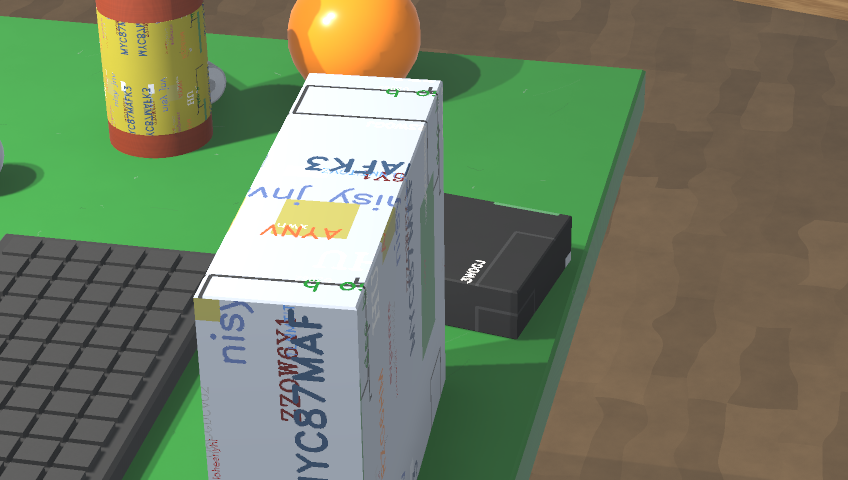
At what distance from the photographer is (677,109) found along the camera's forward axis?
3166 mm

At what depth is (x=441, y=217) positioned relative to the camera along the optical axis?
892 mm

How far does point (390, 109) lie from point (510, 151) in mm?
320

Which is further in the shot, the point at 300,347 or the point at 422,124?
the point at 422,124

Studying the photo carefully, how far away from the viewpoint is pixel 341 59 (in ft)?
3.852

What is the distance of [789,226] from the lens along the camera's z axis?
2.827 metres

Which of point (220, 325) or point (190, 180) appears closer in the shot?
point (220, 325)

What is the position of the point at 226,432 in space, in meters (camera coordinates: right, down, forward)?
(-0.074, 0.072, 0.737)

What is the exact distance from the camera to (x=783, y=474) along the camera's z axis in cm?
231.0

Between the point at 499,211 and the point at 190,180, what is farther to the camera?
the point at 190,180

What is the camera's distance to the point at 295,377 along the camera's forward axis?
0.719 m

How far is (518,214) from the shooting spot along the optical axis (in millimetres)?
1029

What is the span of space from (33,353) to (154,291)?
2.99 inches

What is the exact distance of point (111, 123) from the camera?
1.157 m

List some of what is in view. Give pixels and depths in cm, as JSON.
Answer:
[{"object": "box", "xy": [331, 292], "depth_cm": 70.9}]

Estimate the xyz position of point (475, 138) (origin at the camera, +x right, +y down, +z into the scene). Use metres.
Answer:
(0.031, -0.060, 1.169)

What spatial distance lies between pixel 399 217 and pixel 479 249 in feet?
0.736

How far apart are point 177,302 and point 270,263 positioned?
0.259 meters
